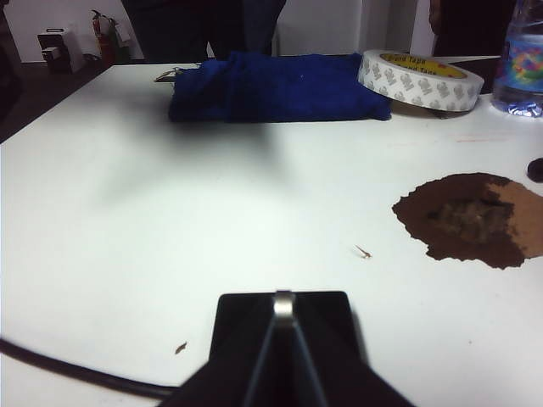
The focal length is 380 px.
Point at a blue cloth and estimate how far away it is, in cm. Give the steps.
Position in the image: (249, 86)
Edge pixels: (175, 87), (363, 87)
Apparent size = 363 - 175 = 188 px
Real size ~ 19.6 cm
Distance from the camera = focal length * real size / apparent size = 380 * 19.6 / 188 = 39.6 cm
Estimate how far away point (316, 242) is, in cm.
20.3
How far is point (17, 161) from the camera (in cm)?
29.1
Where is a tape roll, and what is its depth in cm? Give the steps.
Position in the image: (413, 80)
Edge pixels: (361, 66), (478, 95)
Apparent size = sqrt((478 - 361)**2 + (95 - 66)**2) = 121 px
Real size ~ 10.4 cm
Distance from the camera = focal length * real size / apparent size = 380 * 10.4 / 121 = 32.7 cm
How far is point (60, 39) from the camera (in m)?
3.223
